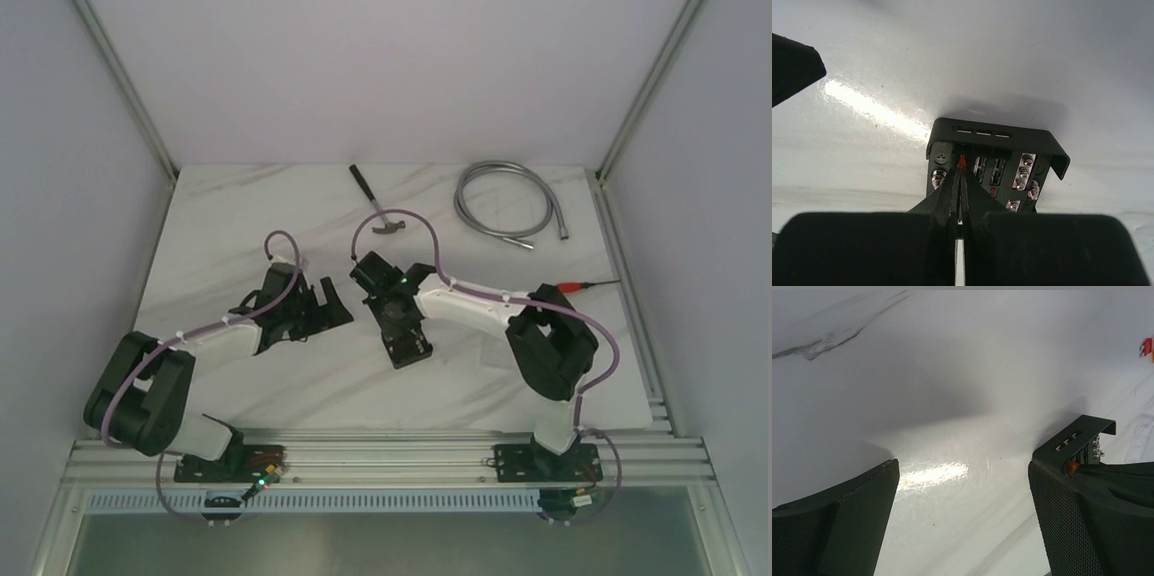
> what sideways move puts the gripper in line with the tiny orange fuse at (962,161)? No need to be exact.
right by 4 millimeters
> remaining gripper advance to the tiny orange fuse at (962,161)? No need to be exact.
6 millimeters
